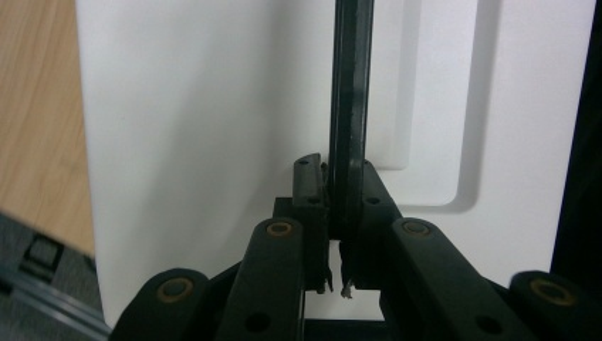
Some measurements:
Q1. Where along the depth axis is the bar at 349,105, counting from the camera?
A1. 8.1 cm.

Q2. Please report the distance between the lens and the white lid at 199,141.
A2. 17.1 cm.

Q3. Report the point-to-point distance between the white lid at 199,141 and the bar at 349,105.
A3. 11.3 cm.

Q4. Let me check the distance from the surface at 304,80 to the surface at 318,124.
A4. 2.5 cm.

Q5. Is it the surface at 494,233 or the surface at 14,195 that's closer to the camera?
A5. The surface at 494,233.

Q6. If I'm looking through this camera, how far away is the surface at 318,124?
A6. 16.8 cm.

